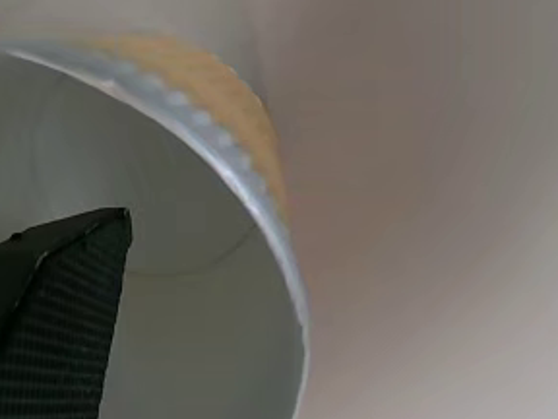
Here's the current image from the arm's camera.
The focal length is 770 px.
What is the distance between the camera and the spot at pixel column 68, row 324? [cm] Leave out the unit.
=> 8.0
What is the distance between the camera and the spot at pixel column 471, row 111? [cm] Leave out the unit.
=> 16.6
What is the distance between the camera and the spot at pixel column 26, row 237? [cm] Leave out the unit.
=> 8.5
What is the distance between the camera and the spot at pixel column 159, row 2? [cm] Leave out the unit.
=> 15.9
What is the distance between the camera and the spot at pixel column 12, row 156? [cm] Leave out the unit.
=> 13.8
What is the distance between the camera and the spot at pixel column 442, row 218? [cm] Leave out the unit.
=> 17.4
